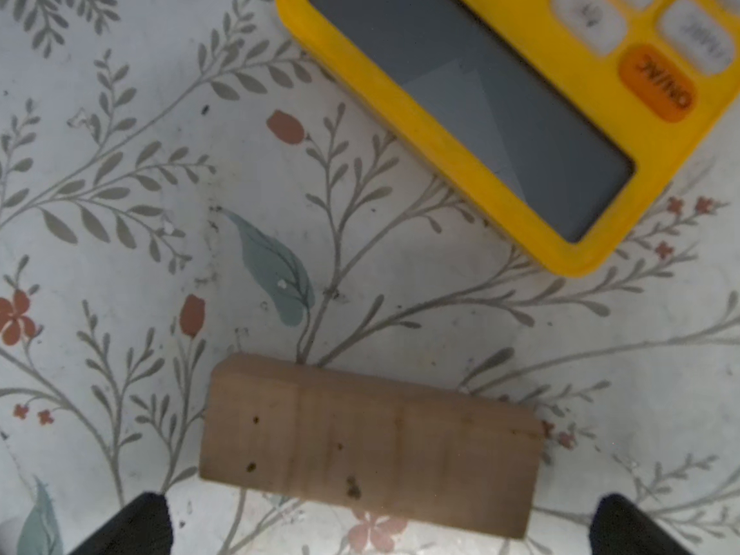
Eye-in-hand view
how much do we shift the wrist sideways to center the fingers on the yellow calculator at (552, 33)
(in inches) Maybe 1.4 in right.
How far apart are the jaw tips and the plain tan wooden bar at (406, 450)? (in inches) About 0.6 in straight-line.
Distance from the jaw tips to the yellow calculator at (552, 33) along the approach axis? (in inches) Still 1.4 in.
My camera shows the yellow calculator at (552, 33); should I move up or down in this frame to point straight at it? Up, as the camera sees it.
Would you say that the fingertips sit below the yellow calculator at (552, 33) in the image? Yes.
